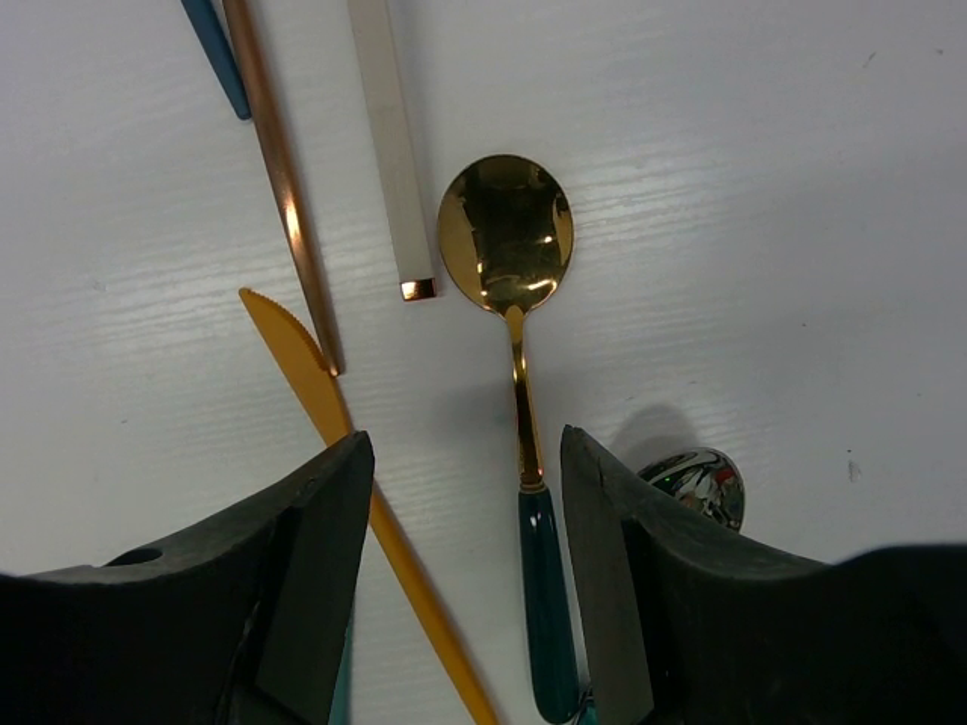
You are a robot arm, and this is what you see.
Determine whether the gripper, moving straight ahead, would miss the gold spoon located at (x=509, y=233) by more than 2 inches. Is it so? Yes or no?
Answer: no
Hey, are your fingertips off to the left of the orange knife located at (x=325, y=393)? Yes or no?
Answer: no
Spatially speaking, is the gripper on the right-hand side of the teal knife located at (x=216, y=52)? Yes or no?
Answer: yes
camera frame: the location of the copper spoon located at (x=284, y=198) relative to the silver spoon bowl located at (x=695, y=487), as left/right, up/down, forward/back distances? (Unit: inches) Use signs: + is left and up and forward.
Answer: +4.7, +3.3, +0.6
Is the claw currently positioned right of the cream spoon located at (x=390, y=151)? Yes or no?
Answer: yes
